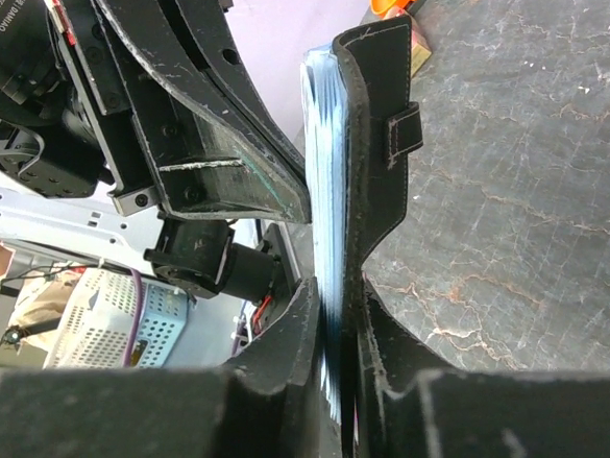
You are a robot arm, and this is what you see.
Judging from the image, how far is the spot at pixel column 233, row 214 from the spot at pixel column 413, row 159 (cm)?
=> 25.0 centimetres
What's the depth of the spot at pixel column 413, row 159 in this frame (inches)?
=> 15.8 inches
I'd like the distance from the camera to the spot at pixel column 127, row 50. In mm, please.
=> 190 millimetres
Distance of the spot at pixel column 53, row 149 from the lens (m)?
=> 0.297 metres
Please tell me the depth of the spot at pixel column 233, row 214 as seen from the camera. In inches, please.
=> 7.7 inches
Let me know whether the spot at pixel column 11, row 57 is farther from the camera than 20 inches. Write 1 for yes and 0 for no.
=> 0
